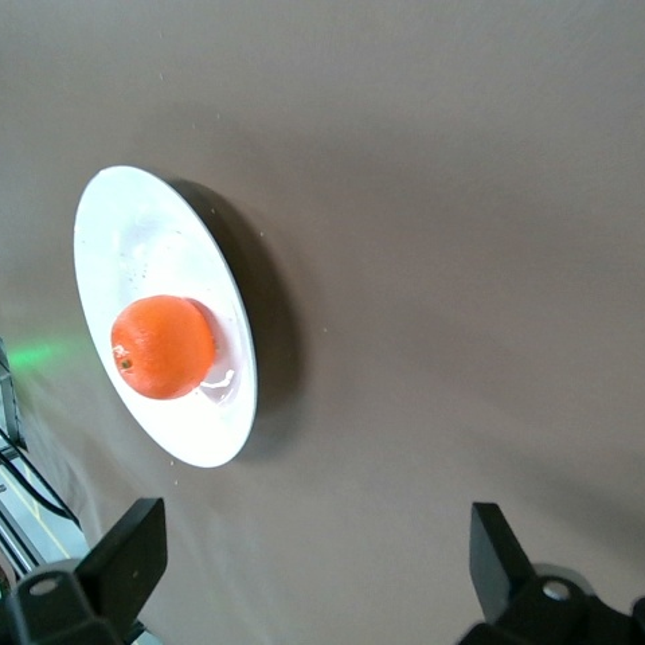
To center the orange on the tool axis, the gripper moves 11.2 cm left and 2.6 cm up.
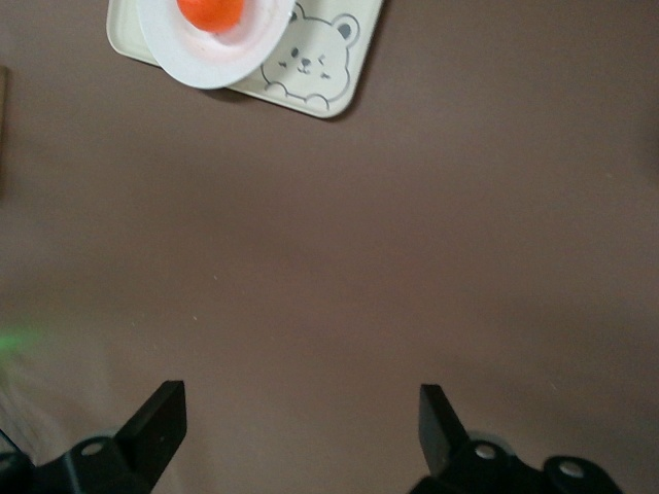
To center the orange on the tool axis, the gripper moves 11.7 cm left and 28.4 cm up.
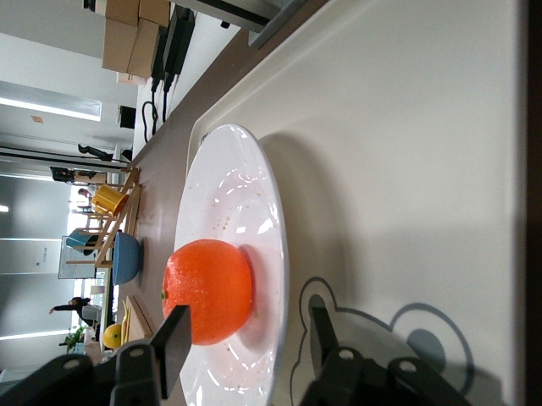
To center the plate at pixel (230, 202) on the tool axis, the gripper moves 2.3 cm left and 4.8 cm up.
